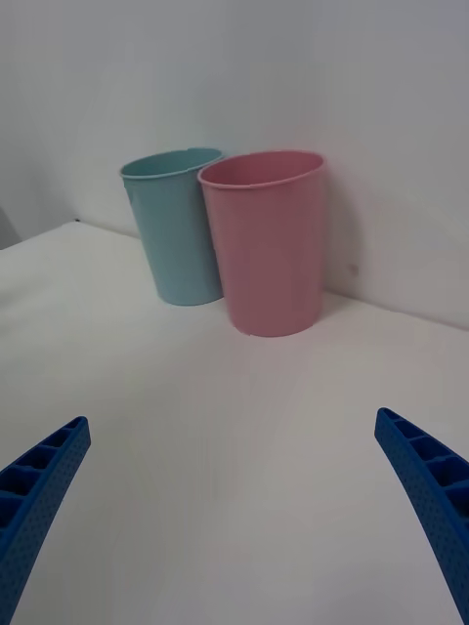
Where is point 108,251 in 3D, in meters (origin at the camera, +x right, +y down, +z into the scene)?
(-0.285, -0.150, 0.900)

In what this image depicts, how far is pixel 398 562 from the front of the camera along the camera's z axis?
29.5 cm

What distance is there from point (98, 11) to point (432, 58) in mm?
570

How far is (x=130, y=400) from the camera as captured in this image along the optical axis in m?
0.48

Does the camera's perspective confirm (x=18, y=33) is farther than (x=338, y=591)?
Yes

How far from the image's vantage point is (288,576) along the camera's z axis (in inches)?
11.74

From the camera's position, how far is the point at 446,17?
367 mm

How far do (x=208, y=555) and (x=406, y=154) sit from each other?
0.47 meters

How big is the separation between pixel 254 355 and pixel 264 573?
0.875ft

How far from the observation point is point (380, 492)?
1.124 ft

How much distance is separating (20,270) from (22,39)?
0.51 metres

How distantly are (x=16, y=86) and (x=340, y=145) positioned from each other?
0.91 meters

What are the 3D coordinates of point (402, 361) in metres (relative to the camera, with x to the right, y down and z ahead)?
(0.212, 0.057, 0.474)

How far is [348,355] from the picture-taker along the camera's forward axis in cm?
49.6

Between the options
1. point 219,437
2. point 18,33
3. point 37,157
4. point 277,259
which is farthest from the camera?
point 37,157

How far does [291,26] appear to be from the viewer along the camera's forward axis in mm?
461

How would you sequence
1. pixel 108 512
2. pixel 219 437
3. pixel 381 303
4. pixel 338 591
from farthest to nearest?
pixel 381 303, pixel 219 437, pixel 108 512, pixel 338 591

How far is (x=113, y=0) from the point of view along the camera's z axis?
61.8 centimetres

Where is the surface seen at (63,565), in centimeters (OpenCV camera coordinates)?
(-14.4, 21.7, 32.8)

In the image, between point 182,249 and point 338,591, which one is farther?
point 182,249

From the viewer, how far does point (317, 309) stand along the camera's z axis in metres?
0.56

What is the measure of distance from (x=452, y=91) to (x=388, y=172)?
104mm
